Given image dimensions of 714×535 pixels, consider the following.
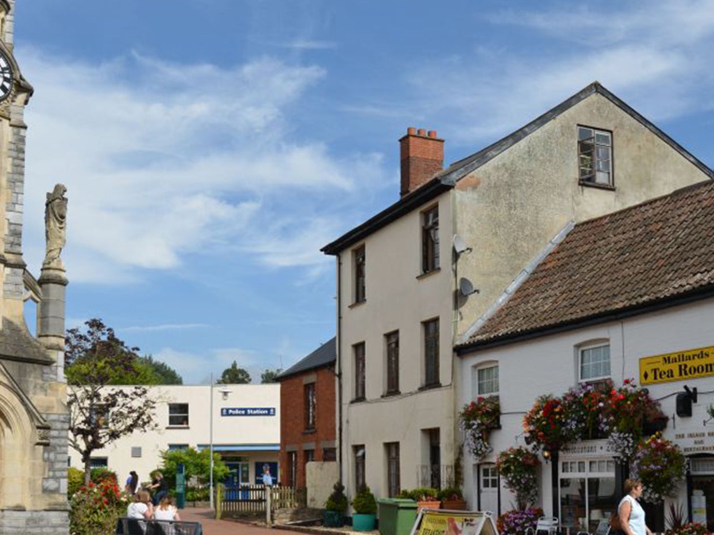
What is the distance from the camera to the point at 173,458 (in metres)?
59.5

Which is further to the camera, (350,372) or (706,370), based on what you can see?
(350,372)

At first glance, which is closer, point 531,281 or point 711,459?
point 711,459

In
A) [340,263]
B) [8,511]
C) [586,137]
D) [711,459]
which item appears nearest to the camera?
[711,459]

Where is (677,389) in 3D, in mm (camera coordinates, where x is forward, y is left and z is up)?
(19393, -5292, -2011)

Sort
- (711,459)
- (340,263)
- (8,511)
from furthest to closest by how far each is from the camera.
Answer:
(340,263), (8,511), (711,459)

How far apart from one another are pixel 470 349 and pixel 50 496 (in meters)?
9.26

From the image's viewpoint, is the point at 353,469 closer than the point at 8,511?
No

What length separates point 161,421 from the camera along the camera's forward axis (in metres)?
63.7

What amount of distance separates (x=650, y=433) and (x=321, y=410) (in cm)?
1832

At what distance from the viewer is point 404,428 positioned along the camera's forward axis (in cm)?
2899

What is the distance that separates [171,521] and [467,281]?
9.67 m

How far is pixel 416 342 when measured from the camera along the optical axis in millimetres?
28592

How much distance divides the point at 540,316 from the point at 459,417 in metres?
3.67

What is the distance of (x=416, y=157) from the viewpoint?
31719 mm

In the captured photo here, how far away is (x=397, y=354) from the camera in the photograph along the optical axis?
3020 centimetres

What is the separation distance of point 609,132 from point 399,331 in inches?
285

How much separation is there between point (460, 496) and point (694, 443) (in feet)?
26.3

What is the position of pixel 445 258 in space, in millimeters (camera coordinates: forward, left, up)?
(26915, -2036, 207)

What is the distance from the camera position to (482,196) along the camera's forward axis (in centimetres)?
2684

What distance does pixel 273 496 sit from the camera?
35024 mm

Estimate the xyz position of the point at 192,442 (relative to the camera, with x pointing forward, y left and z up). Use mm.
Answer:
(63976, 8895, -9449)

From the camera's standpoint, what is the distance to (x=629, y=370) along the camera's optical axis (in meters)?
20.6
